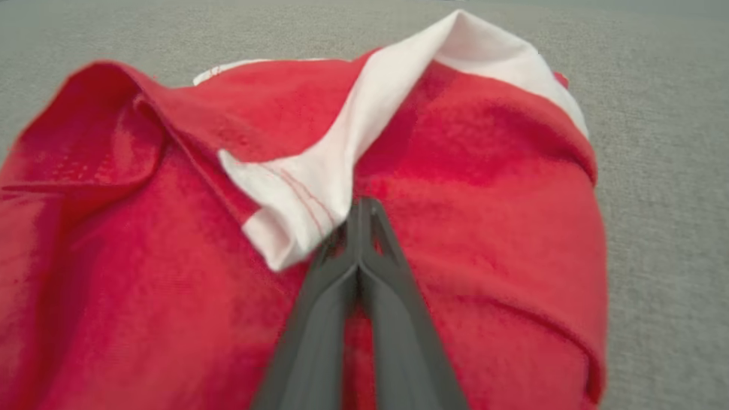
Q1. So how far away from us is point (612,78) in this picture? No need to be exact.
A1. 20 centimeters

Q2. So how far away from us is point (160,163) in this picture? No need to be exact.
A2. 12 centimeters

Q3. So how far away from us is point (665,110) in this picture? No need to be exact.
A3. 18 centimeters

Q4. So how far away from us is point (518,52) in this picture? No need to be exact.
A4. 12 centimeters

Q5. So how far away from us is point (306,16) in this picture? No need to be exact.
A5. 27 centimeters

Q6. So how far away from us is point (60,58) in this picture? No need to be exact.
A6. 26 centimeters

